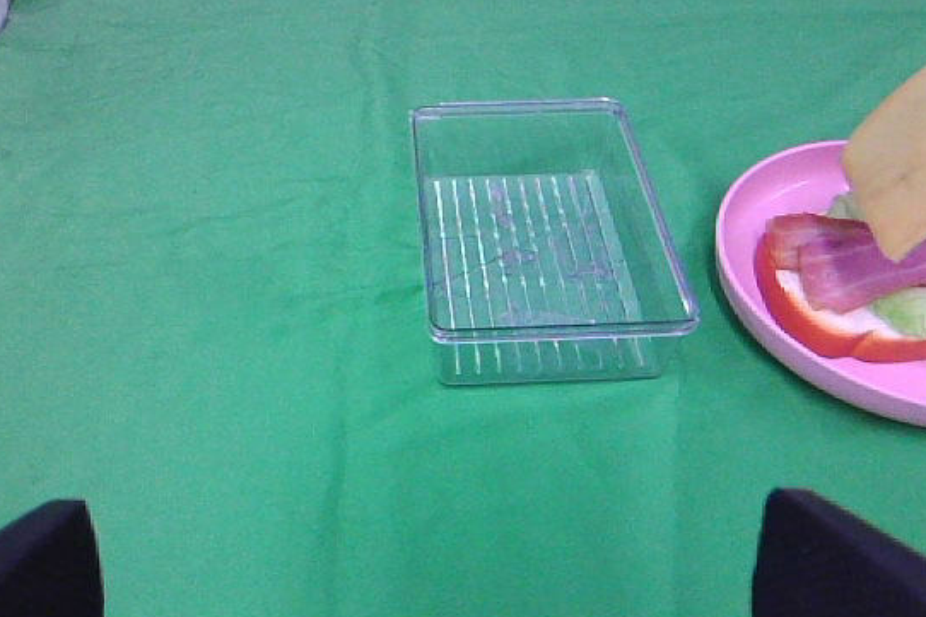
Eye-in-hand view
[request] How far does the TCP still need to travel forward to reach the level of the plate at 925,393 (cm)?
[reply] 29 cm
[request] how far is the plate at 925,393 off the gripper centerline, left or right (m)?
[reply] 0.26 m to the right
